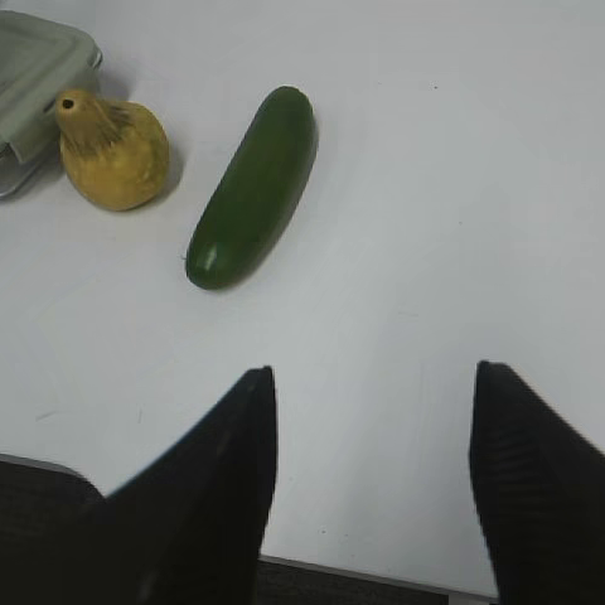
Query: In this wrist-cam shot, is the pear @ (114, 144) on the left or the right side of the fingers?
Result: Left, no doubt.
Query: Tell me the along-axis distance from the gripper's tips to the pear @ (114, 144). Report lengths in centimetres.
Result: Around 29.2 centimetres forward.
